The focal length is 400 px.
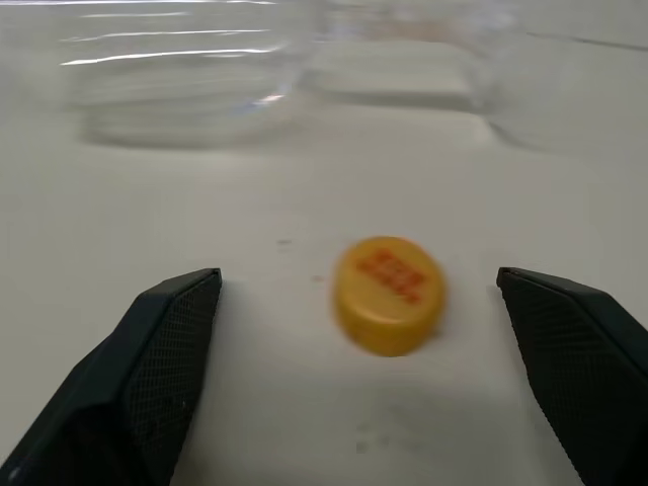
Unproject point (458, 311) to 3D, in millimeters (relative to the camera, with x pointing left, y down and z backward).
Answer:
(-36, 18, -103)

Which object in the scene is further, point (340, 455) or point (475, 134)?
point (475, 134)

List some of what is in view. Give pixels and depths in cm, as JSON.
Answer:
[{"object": "yellow cap", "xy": [390, 293], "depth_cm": 9.1}]

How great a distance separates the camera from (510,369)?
9.4 centimetres

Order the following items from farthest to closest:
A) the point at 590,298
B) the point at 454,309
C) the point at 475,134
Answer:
the point at 475,134, the point at 454,309, the point at 590,298

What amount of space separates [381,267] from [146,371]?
55mm

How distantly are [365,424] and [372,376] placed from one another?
11mm

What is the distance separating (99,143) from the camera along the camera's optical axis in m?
0.151

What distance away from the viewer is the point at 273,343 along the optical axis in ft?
0.318

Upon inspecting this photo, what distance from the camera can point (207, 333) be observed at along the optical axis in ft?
0.284

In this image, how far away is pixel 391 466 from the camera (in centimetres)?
8.1

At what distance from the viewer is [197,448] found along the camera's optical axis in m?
0.083

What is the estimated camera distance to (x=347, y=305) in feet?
0.294

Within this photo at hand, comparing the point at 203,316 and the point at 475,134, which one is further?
the point at 475,134

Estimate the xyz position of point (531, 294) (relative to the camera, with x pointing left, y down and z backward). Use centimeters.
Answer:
(-4.6, 1.1, -8.6)

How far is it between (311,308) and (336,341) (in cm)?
1.1

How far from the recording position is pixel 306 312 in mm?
102

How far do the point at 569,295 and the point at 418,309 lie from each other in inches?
1.15
